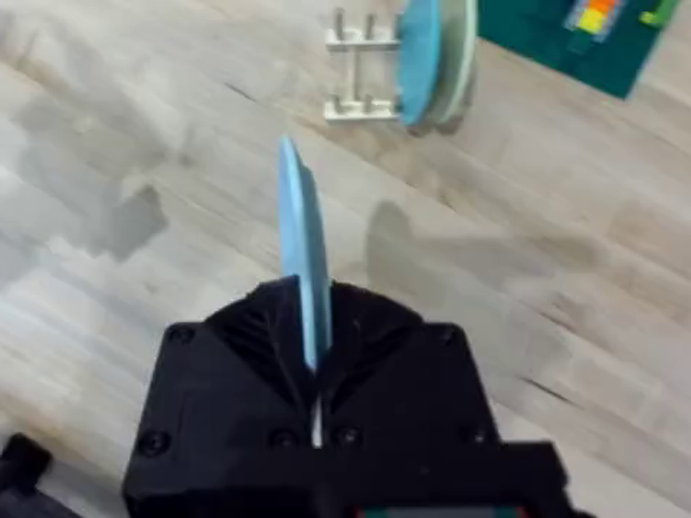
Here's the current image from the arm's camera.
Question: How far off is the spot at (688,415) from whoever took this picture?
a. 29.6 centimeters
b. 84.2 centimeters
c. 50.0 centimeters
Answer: c

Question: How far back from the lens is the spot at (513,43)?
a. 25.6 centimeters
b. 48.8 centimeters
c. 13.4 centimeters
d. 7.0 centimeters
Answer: b

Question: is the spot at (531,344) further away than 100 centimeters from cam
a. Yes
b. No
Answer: b

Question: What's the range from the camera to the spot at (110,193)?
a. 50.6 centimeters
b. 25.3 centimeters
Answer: a

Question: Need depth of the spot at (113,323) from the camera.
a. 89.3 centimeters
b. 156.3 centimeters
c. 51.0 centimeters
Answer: c

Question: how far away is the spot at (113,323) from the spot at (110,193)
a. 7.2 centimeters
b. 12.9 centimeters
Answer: b

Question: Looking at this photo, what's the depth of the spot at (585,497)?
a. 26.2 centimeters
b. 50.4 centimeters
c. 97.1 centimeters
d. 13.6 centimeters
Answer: b

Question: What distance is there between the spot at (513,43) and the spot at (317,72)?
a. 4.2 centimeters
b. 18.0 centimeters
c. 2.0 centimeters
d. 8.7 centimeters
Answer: b

